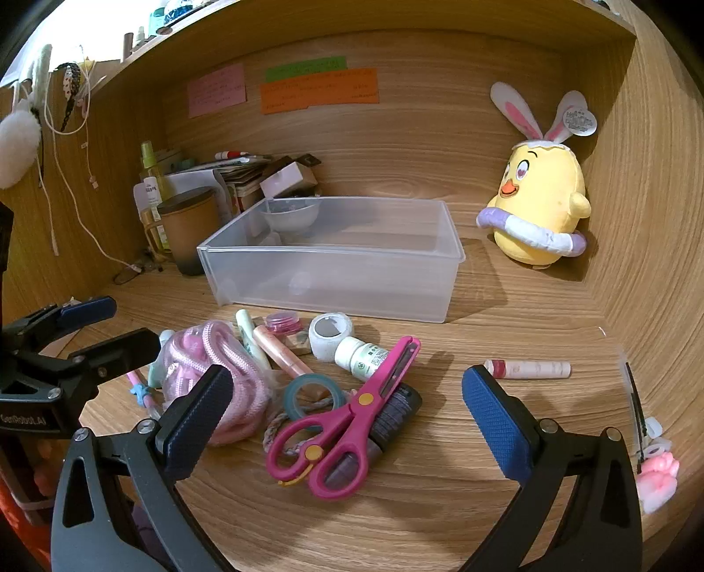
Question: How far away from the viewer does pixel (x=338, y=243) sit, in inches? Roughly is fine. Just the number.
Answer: 15

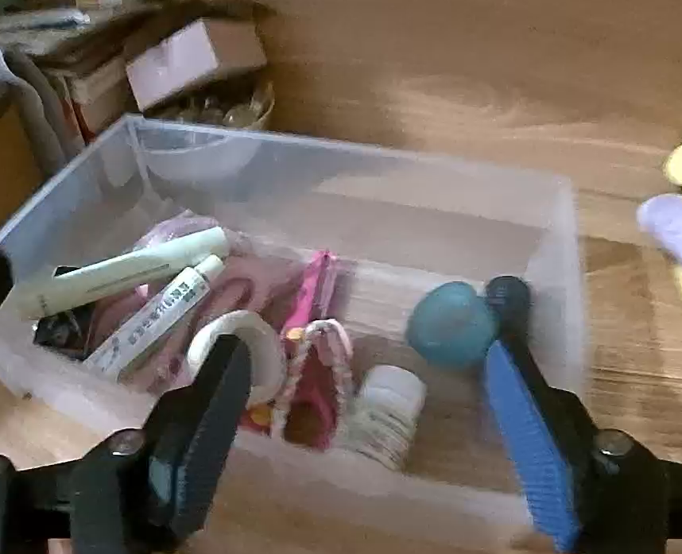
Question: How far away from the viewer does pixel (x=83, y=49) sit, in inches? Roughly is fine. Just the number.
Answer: 10

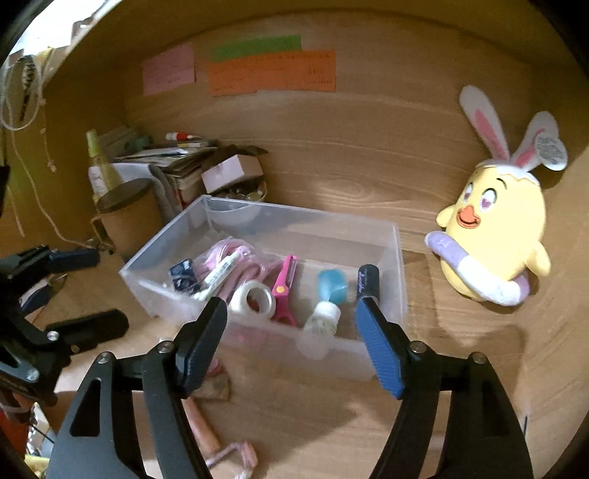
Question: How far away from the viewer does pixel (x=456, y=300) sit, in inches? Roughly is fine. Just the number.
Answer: 9

